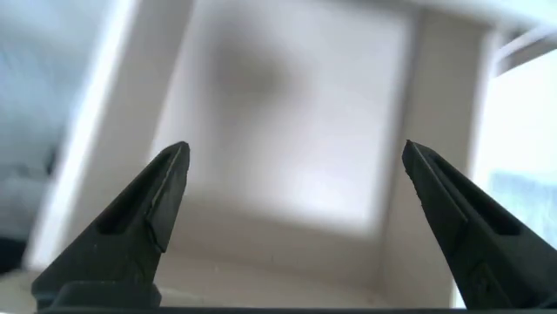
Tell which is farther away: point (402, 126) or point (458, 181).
point (402, 126)
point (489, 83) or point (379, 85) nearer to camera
point (489, 83)
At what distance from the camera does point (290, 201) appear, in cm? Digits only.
34.0
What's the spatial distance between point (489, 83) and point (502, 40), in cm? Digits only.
4.6
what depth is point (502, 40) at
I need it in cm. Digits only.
24.7
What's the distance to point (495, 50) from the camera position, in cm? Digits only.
24.2
